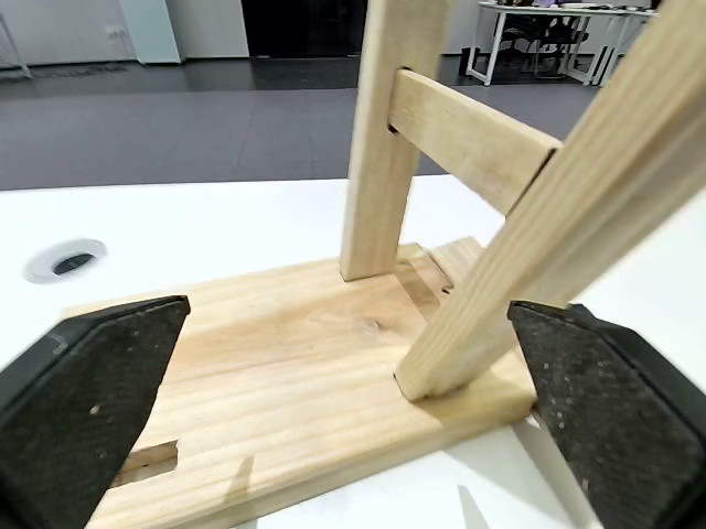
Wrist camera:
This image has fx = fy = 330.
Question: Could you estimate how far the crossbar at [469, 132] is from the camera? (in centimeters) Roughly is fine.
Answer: Roughly 13 centimeters from the viewpoint.

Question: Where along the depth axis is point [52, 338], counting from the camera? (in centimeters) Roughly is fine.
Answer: It's roughly 6 centimeters from the lens.

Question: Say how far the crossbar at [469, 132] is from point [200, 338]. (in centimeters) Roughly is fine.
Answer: Close to 18 centimeters.

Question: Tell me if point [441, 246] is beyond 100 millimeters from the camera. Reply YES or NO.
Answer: YES

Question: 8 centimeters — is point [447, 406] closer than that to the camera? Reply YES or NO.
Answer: NO

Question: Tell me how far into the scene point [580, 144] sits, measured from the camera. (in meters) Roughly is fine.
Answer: Maybe 0.08 meters.

